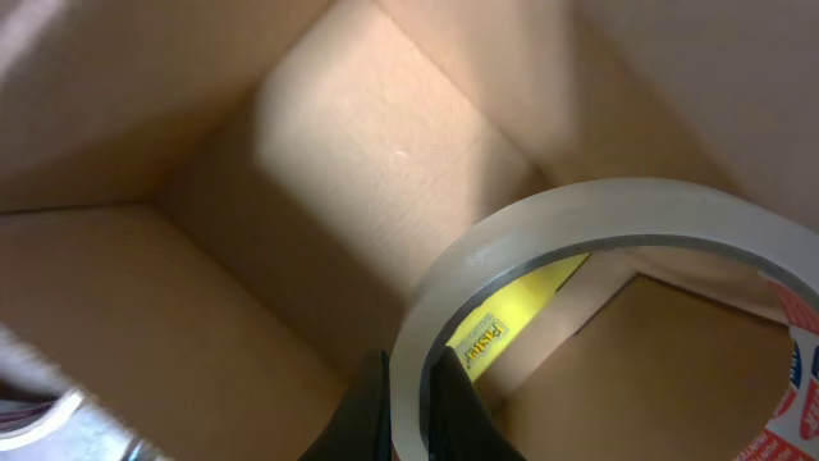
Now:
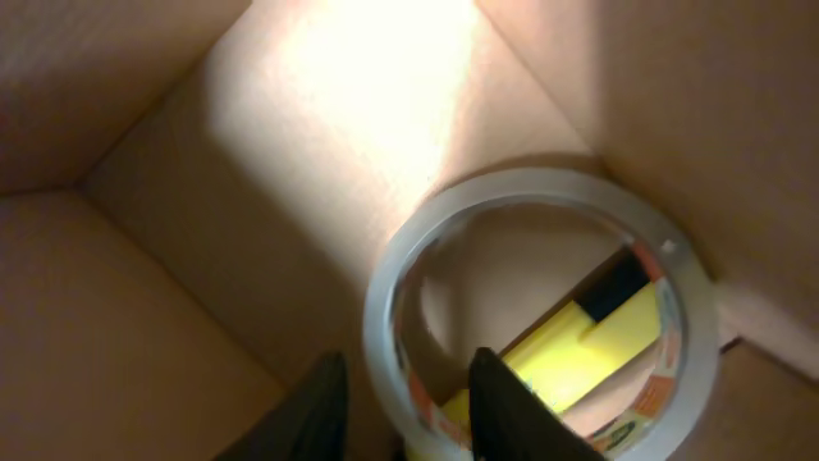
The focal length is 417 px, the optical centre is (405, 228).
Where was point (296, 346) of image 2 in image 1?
[296, 315]
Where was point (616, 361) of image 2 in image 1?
[527, 315]
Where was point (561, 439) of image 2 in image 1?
on the gripper
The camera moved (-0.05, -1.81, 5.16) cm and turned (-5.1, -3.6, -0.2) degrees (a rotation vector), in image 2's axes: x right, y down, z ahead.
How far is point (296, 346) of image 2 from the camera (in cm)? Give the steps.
Match in image 1: (296, 315)
Lens distortion: small
Without the rotation = (296, 315) rotated by (5.1, 3.6, 0.2) degrees = (325, 276)
Parallax in y = 276 - 346 = -70 px
Pixels from centre = 276 - 228 = 48 px
Depth = (focal length · move down - pixels from centre · move ahead) / parallax = (417 · (-1.81) - 48 · 5.16) / (-70) = (-754.77 - 247.68) / (-70) = -1002.45 / (-70) = 14.3 cm
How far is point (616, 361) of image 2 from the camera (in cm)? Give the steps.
Match in image 1: (527, 315)
Lens distortion: small
Without the rotation = (527, 315) rotated by (5.1, 3.6, 0.2) degrees = (554, 279)
Parallax in y = 279 - 361 = -82 px
Pixels from centre = 279 - 228 = 51 px
Depth = (focal length · move down - pixels from centre · move ahead) / parallax = (417 · (-1.81) - 51 · 5.16) / (-82) = (-754.77 - 263.16) / (-82) = -1017.93 / (-82) = 12.4 cm
